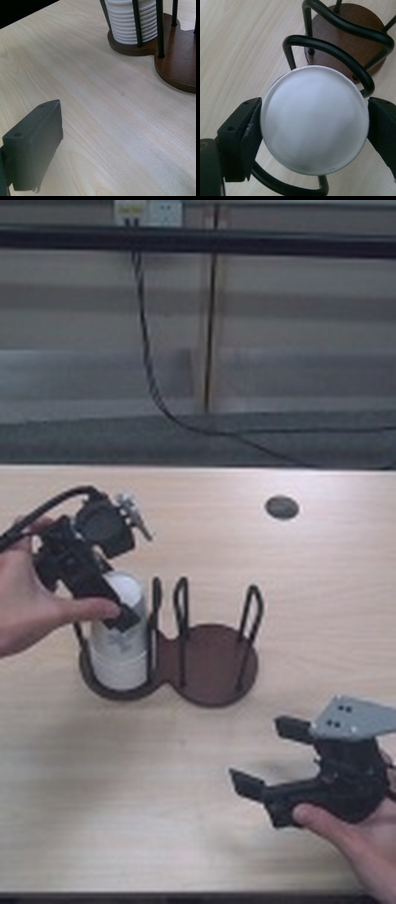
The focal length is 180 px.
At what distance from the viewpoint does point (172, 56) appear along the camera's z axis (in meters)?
0.199

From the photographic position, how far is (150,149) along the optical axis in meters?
0.146

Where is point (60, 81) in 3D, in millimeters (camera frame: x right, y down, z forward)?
(-49, -21, 245)

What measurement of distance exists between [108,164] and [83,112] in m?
0.066

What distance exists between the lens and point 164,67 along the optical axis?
192 mm

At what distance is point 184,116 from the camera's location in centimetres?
15.6

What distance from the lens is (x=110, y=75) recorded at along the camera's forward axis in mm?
224

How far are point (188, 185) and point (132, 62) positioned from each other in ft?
0.511

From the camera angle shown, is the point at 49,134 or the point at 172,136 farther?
the point at 172,136

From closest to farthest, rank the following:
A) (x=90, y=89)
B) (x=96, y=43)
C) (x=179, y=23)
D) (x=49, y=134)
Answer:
(x=49, y=134) → (x=90, y=89) → (x=179, y=23) → (x=96, y=43)

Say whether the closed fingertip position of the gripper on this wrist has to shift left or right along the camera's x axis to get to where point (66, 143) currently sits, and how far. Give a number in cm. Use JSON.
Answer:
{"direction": "left", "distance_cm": 5.0}

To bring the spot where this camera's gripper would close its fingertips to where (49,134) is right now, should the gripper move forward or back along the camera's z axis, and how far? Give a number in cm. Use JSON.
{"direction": "back", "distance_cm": 2.6}

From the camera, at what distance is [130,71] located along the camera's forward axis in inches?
8.64

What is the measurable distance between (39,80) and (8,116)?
64 mm

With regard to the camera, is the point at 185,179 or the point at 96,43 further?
the point at 96,43

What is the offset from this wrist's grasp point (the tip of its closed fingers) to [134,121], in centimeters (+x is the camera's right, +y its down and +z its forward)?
(1.6, 1.6, 5.8)

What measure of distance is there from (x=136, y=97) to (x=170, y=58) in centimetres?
6.3

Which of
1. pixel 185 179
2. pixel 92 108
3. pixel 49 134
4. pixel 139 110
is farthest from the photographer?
pixel 92 108

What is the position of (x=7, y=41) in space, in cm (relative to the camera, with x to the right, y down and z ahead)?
(-19.2, -12.1, 39.6)

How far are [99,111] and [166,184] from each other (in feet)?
0.311

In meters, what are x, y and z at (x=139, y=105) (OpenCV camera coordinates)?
(0.043, 0.008, 0.180)

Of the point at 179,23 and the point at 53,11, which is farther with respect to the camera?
the point at 53,11

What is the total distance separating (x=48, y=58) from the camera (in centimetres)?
29.7

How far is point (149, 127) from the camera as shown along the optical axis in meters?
0.160

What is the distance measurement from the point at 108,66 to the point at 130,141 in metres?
0.116

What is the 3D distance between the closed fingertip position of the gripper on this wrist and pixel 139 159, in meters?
0.057

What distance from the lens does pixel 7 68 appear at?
0.312m
